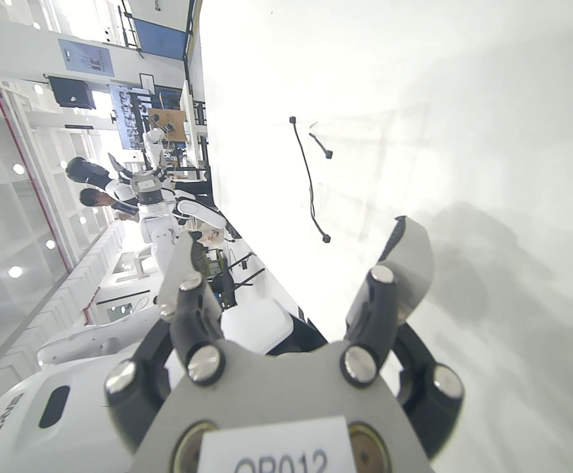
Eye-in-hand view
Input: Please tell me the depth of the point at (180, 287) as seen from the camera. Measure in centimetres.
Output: 8 cm
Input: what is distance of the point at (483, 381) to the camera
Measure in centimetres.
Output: 11 cm
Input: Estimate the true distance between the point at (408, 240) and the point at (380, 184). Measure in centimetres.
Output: 7 cm
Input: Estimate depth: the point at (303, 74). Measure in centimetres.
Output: 21 cm
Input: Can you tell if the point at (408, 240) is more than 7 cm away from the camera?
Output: yes
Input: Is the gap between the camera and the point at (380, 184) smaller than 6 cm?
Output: no
